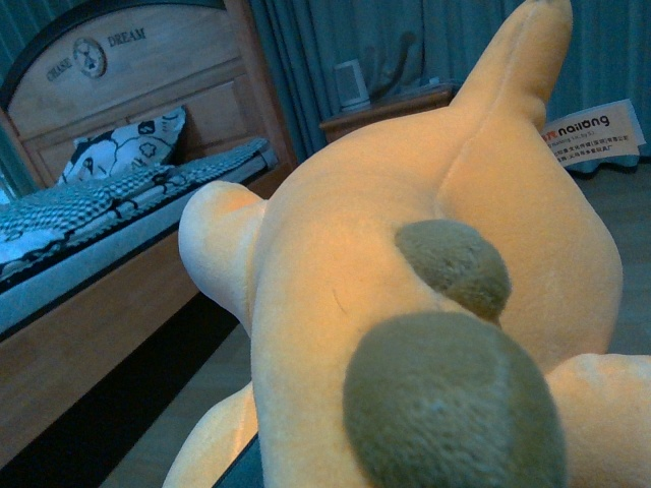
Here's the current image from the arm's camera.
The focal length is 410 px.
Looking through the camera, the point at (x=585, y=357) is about 3.8 in away.
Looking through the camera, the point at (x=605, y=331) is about 4.4 in away.
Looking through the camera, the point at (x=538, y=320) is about 4.1 in away.
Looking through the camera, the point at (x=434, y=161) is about 4.6 in away.
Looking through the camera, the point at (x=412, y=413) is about 2.0 in away.
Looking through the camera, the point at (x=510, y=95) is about 5.5 in away.
